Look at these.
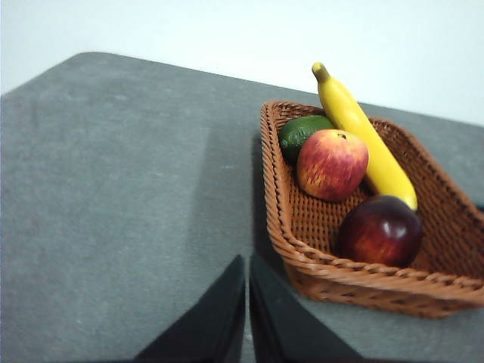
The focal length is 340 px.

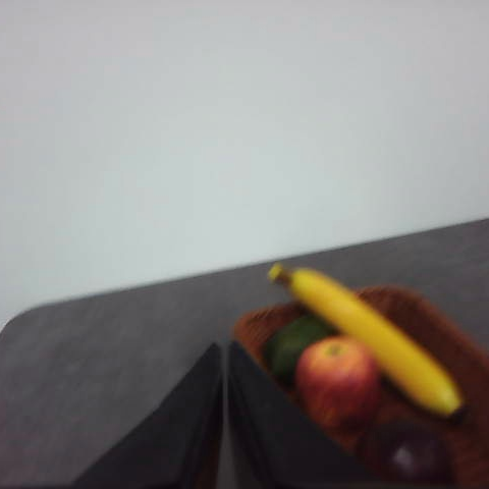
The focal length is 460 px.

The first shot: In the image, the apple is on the right.
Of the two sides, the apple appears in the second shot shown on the right.
